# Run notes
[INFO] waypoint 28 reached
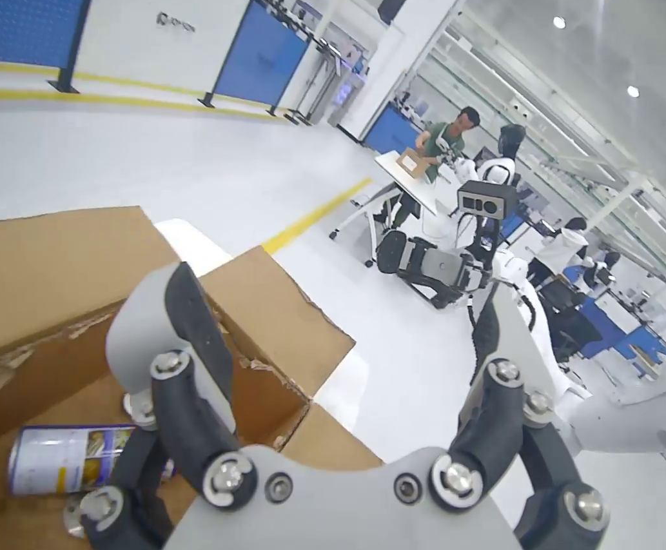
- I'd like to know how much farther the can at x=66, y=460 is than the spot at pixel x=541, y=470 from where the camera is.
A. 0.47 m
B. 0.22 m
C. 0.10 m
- B
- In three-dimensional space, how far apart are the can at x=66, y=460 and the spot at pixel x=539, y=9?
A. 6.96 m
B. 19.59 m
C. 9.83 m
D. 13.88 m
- A
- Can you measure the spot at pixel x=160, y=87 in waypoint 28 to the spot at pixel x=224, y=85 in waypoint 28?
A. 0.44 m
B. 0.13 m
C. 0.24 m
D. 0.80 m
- D
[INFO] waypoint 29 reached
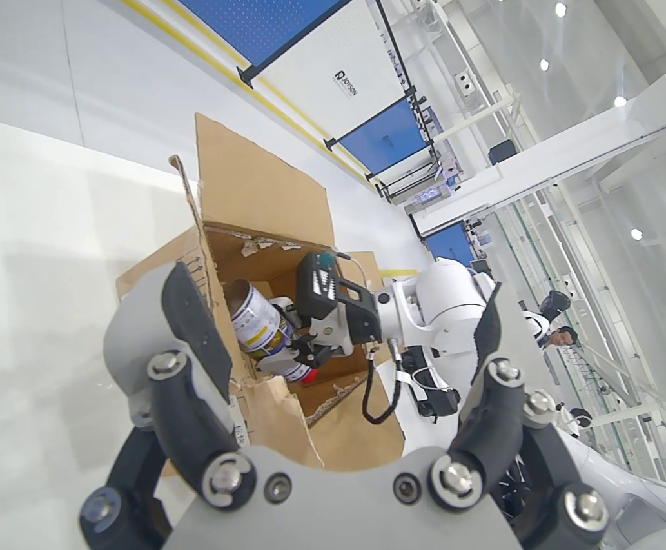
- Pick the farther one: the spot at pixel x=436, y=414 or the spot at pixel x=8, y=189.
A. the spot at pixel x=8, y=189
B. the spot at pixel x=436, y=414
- B
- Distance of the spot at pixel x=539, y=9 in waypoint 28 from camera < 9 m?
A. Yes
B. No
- A
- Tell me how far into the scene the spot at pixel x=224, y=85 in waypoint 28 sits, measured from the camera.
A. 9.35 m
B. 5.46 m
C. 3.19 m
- C
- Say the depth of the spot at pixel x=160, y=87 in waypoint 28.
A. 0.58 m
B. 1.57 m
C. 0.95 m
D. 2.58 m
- D
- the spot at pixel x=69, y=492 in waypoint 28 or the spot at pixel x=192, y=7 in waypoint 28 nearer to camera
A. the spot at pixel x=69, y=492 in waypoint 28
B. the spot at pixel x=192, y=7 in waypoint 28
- A
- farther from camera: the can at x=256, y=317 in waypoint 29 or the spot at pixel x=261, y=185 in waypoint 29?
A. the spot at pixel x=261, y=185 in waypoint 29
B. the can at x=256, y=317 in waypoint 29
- A
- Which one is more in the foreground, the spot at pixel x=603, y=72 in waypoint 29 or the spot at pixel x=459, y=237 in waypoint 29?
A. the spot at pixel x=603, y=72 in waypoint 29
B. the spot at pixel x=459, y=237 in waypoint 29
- A
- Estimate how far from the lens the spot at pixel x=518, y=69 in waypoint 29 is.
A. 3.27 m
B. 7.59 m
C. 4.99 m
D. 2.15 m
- C
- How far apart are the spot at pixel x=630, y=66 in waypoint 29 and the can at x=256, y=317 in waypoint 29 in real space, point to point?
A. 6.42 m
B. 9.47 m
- A
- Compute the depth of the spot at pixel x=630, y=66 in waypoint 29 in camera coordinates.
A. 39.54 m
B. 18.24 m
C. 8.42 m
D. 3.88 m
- D
